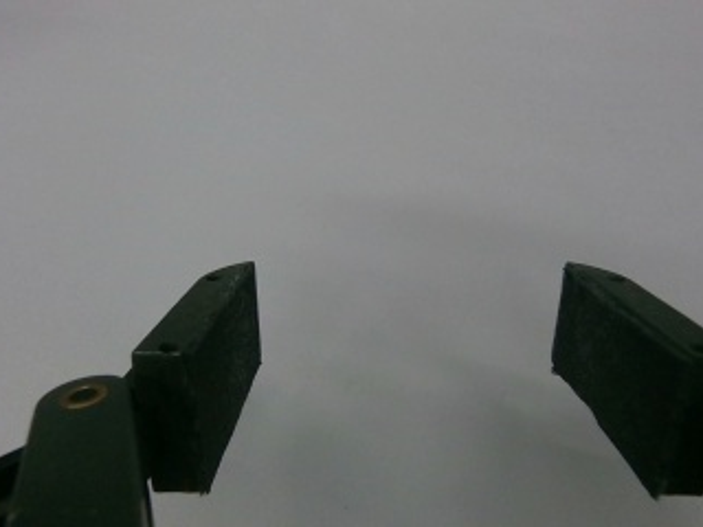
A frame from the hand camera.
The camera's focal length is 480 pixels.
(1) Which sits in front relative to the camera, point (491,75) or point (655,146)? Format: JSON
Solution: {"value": "point (655,146)"}
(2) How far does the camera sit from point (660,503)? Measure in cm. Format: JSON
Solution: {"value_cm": 10.3}
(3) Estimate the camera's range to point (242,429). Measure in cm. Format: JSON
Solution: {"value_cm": 11.8}
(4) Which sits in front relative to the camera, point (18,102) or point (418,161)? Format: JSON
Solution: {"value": "point (418,161)"}
